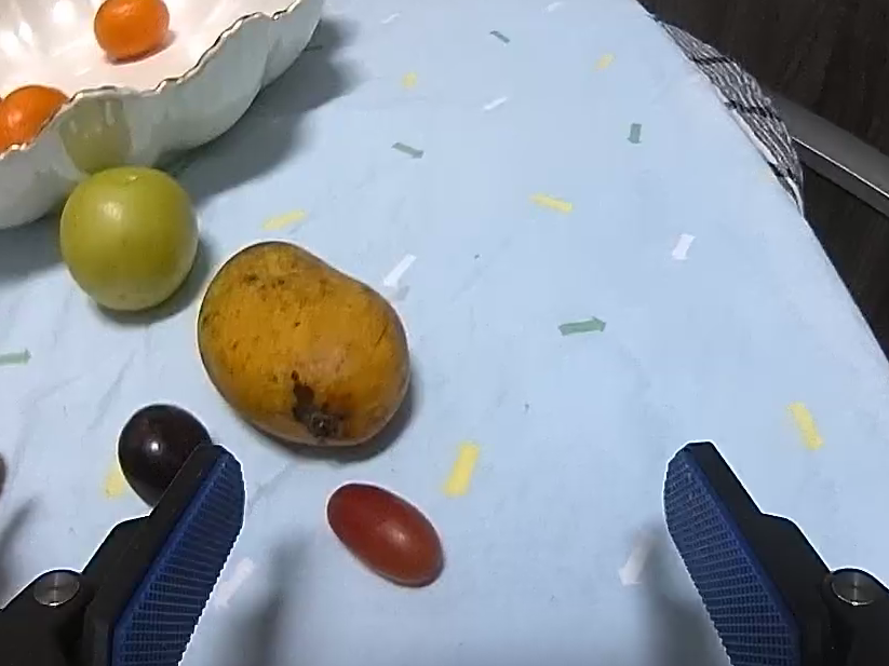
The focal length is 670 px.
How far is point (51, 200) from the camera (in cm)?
21.7
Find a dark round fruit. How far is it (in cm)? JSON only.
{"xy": [158, 436], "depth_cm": 14.8}
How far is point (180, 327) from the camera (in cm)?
20.3
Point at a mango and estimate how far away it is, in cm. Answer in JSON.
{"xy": [301, 344], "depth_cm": 15.1}
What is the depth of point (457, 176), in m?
0.253
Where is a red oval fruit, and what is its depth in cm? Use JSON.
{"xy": [374, 525], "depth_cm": 14.0}
